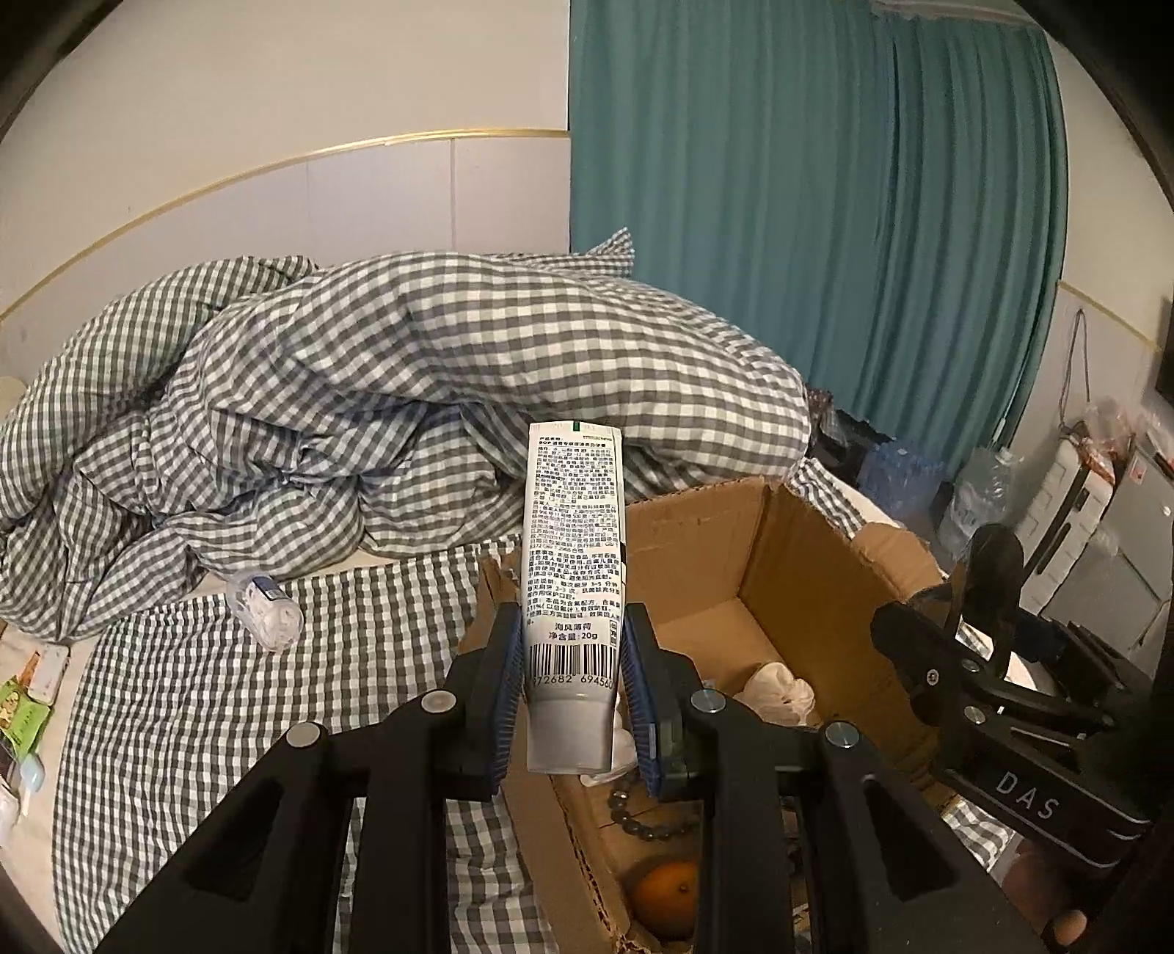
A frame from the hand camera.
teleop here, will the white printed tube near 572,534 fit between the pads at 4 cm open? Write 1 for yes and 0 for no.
1
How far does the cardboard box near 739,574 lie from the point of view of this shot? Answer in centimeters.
41.6 cm
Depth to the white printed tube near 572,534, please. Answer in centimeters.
13.3 cm
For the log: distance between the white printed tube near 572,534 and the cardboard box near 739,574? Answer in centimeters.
33.3 cm
